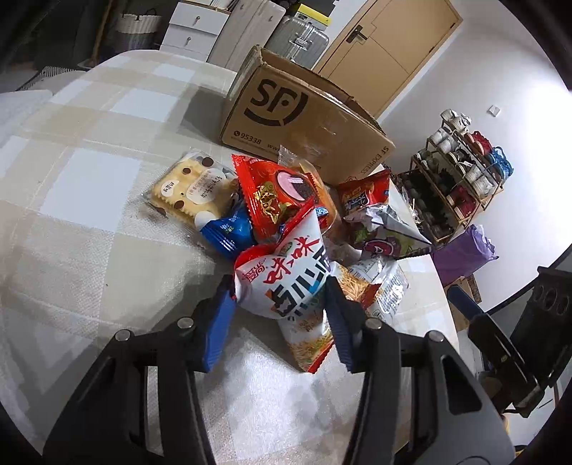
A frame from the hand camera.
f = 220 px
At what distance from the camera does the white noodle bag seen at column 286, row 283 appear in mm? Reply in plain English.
Roughly 105 millimeters.
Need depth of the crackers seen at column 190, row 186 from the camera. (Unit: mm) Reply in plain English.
I'd estimate 154 millimeters.
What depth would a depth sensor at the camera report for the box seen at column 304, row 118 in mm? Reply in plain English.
213 millimeters.
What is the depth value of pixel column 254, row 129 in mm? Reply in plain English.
Around 218 millimeters.
